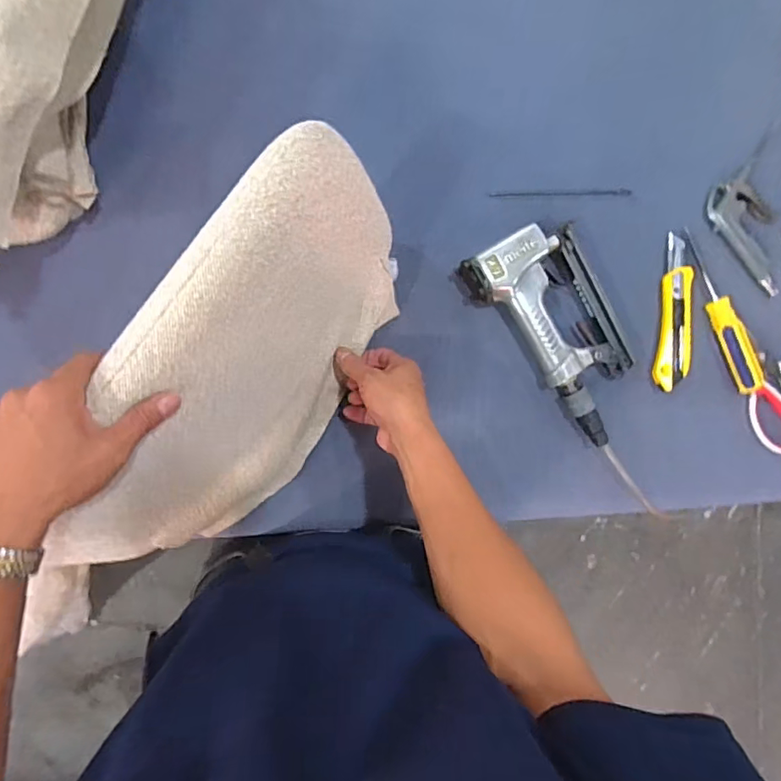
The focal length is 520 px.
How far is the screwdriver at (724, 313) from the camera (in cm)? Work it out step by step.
Opposite edges: (689, 234), (753, 394)
True size across the view ~ 19.7 cm
Size in pixels = sqrt((753 - 689)**2 + (394 - 234)**2) = 172 px
Distance from the camera = focal length * true size / size in pixels = 520 * 19.7 / 172 = 59.6 cm
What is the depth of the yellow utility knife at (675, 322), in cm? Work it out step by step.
Opposite edges: (682, 236), (665, 393)
True size across the view ~ 18.2 cm
Size in pixels = sqrt((682 - 665)**2 + (393 - 236)**2) = 158 px
Distance from the camera = focal length * true size / size in pixels = 520 * 18.2 / 158 = 59.9 cm
